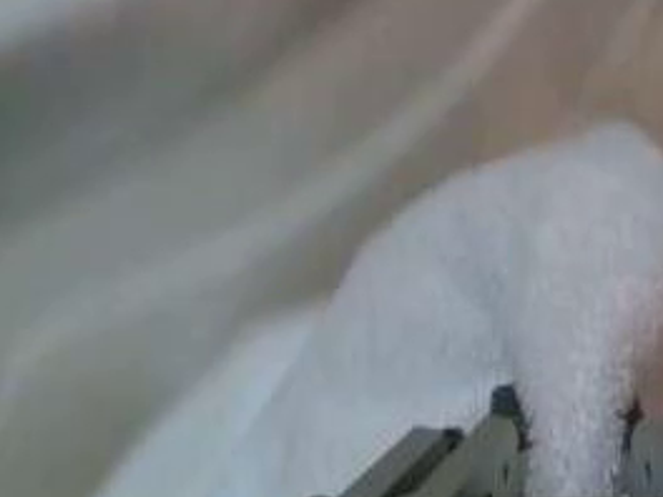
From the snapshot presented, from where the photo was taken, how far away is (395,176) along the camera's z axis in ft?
1.617

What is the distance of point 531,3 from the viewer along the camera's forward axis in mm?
533

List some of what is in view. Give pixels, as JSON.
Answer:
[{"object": "cloth", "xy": [551, 279]}]

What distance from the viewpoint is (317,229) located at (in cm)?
47.8

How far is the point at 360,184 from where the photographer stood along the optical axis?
484 millimetres

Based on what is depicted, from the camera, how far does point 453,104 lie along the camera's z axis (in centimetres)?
50.7

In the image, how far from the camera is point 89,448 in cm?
47.7

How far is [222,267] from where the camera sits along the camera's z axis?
0.472 meters
